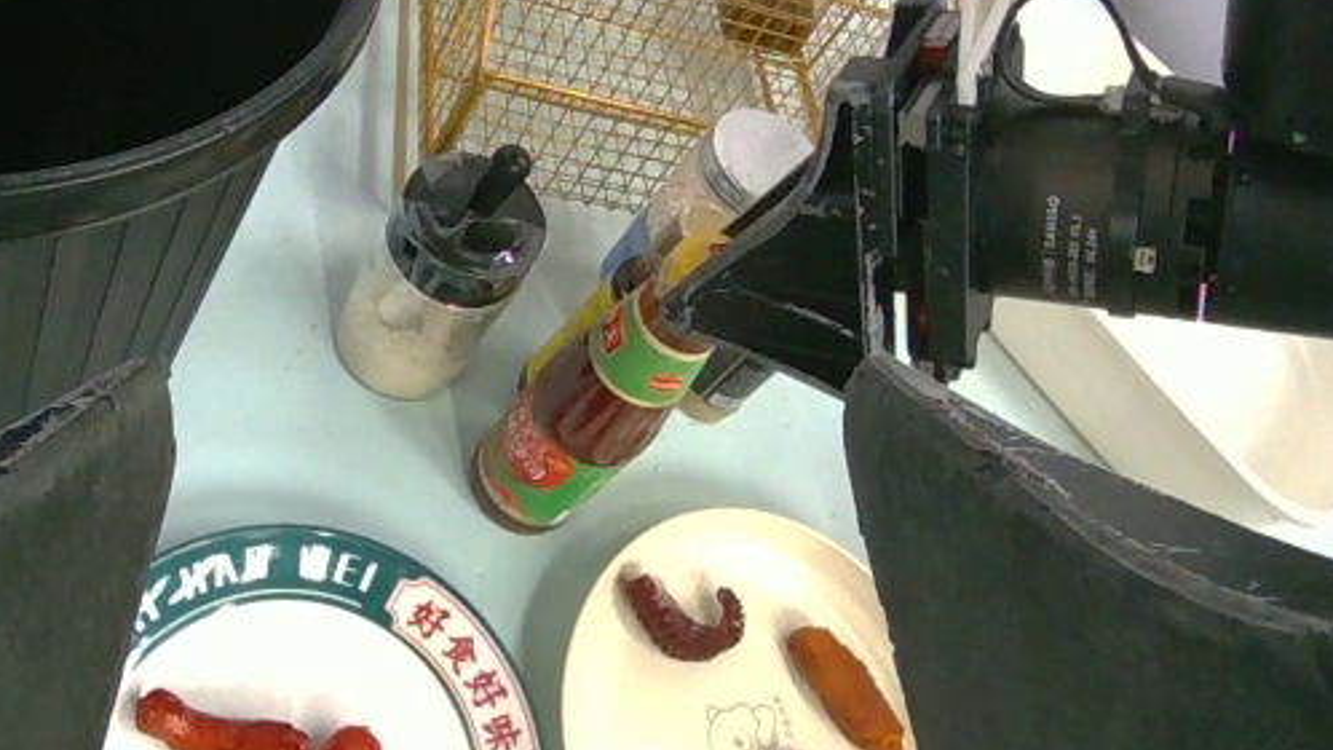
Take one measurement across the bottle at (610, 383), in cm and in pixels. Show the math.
Physical size: about 4.9 cm
Endpoints: (574, 341), (656, 436)
Size in pixels = sqrt((656 - 574)^2 + (436 - 341)^2) = 125 px
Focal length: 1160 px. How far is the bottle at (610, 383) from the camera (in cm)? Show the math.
Depth = focal length * physical size / size in pixels = 1160 * 4.9 / 125 = 45.5 cm
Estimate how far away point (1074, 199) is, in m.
0.288
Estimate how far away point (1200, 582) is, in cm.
7.6
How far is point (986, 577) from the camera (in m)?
0.105
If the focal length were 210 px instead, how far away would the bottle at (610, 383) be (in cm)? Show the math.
Depth = focal length * physical size / size in pixels = 210 * 4.9 / 125 = 8.2 cm
